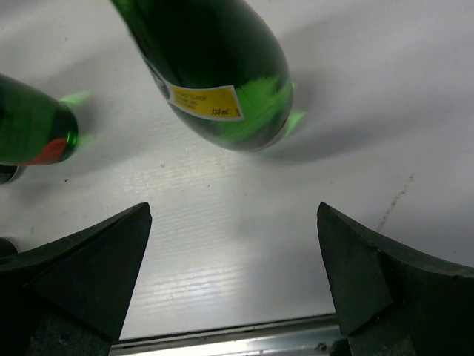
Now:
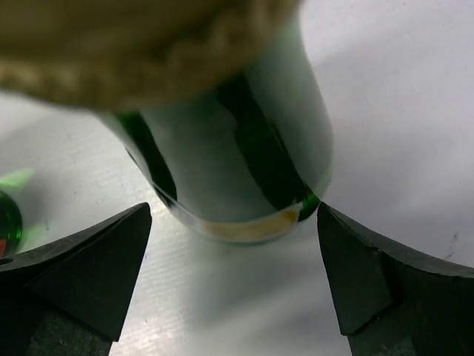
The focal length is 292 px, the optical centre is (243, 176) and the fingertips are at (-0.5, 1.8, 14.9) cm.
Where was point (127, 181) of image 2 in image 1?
[155, 107]
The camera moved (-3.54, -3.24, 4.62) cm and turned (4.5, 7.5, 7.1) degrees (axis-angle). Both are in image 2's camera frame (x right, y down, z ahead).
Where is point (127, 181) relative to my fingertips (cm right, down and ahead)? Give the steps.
In image 1: (155, 107)
Lens distortion: small
Without the rotation = (155, 107) rotated by (-4.5, -7.5, -7.1) degrees = (106, 142)
Disparity in y = 142 - 181 = -39 px
Pixels from centre = 142 - 176 = -34 px
Depth = (focal length * move down - pixels from centre * move ahead) / disparity = (292 * (-3.24) - (-34) * 4.62) / (-39) = (-946.08 - (-157.08)) / (-39) = -789 / (-39) = 20.2 cm
Right of the camera = (x - centre x) * depth / focal length = (127 - 243) * 20.2 / 292 = -8.0 cm
Down from the camera = (y - centre y) * depth / focal length = (181 - 176) * 20.2 / 292 = 0.3 cm
Offset = (right, down, depth) - fingertips = (-8.0, 0.3, 20.2) - (-0.5, 1.8, 14.9) = (-7.5, -1.5, 5.3) cm
Would closing now pinch that exact spot? no
